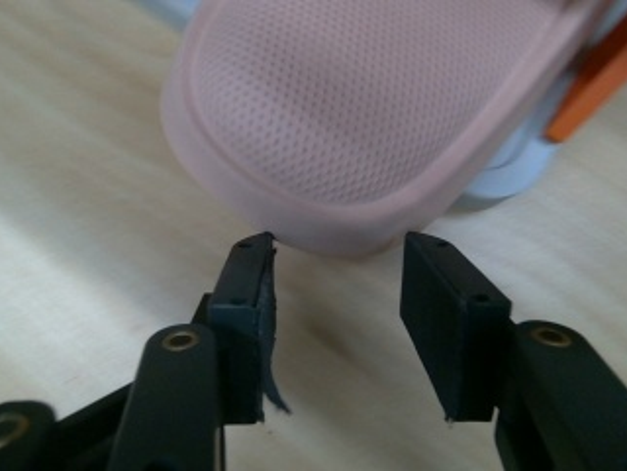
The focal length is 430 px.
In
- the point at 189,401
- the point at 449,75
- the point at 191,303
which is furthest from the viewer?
the point at 191,303

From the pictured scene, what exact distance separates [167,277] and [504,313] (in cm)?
9.8

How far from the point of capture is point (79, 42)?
14.1 centimetres

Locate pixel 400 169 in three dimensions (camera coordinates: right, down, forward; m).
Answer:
(0.018, -0.014, 0.091)

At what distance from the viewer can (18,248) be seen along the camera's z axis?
12.7 centimetres

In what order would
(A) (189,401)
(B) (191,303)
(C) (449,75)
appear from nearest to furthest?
(A) (189,401) < (C) (449,75) < (B) (191,303)

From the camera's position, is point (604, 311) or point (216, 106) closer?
point (216, 106)

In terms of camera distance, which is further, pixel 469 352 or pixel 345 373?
pixel 345 373

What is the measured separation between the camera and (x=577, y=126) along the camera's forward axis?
12.5 cm

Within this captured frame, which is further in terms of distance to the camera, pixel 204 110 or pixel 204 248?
pixel 204 248

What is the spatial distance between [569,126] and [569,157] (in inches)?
1.33

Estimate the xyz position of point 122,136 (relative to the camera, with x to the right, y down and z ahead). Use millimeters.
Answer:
(-62, -32, 137)

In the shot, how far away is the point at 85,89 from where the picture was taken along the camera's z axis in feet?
0.45

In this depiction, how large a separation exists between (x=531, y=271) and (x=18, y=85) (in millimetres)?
182

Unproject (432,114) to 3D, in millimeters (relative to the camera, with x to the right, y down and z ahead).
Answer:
(25, -25, 90)

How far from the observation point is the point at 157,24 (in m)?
0.14

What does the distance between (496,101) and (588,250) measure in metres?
0.09

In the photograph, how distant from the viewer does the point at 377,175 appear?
90 millimetres

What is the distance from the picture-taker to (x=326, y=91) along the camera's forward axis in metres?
0.09

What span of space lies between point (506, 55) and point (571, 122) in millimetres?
48

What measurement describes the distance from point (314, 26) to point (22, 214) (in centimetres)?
10.6

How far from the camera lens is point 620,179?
156 millimetres

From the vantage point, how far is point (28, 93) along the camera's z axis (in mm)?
136
